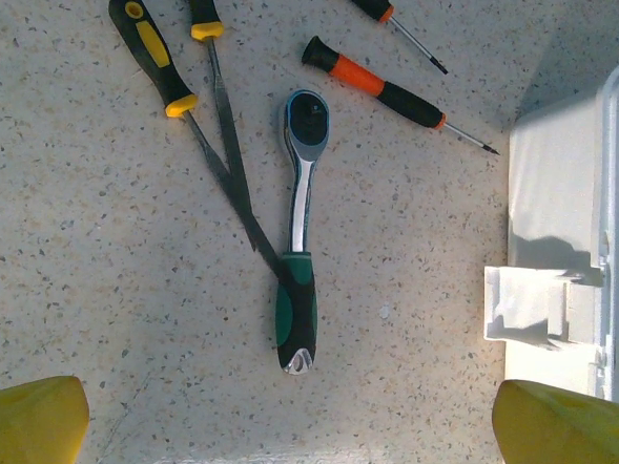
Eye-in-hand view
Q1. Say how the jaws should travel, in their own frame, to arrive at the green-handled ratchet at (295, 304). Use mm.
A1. right 4, down 50, forward 111

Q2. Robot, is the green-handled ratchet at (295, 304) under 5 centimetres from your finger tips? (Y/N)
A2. N.

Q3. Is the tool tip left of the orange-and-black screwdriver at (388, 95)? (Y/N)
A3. Y.

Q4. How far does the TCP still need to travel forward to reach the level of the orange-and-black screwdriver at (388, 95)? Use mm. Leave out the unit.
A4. 188

